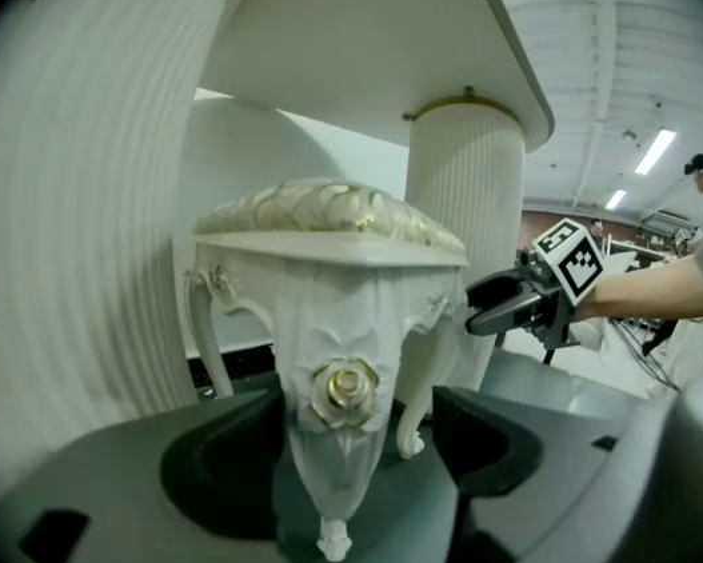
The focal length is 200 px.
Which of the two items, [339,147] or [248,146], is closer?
[248,146]

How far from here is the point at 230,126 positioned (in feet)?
1.214

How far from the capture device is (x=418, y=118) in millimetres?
364

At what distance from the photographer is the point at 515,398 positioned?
1.469 feet

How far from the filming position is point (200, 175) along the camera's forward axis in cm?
37.0

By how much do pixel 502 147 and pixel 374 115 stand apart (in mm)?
302

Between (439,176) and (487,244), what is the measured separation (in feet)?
0.522

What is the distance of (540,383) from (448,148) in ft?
2.686

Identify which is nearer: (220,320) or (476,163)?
(476,163)

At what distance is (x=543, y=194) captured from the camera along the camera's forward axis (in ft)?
13.753

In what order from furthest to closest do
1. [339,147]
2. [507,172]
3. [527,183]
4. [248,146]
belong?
[527,183] → [339,147] → [248,146] → [507,172]

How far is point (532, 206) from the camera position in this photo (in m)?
4.887

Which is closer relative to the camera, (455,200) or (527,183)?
(455,200)

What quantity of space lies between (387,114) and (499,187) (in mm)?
307

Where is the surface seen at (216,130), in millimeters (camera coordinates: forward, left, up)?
(356, 312, 346)

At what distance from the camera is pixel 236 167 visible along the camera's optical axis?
41.5 cm

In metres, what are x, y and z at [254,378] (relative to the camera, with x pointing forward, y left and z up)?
(0.530, 0.291, -0.281)

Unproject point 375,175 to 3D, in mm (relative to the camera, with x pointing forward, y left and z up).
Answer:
(679, -82, 386)

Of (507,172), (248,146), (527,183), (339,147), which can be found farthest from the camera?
(527,183)

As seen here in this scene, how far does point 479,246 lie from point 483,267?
0.136 ft

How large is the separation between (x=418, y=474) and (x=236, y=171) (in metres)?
0.743

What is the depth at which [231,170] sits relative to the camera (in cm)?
40.9

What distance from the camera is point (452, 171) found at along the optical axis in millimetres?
324
